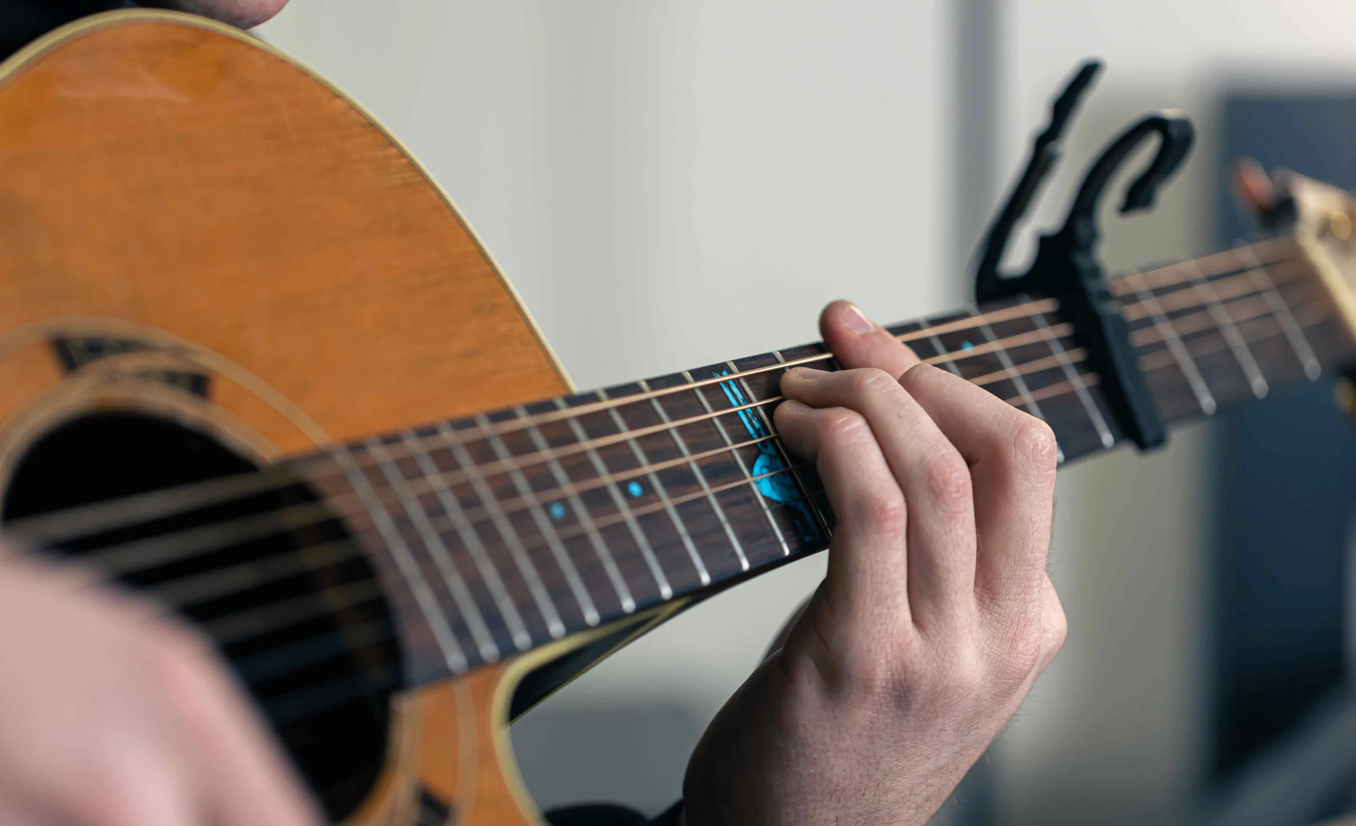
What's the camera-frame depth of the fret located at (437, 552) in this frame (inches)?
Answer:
11.3 in
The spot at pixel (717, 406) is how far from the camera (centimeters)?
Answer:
35.0 cm
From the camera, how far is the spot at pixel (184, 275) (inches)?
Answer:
11.7 in
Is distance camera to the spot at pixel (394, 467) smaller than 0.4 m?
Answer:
yes
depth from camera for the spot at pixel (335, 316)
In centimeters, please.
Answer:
31.8 cm
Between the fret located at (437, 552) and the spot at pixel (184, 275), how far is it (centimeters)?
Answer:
8.8 cm
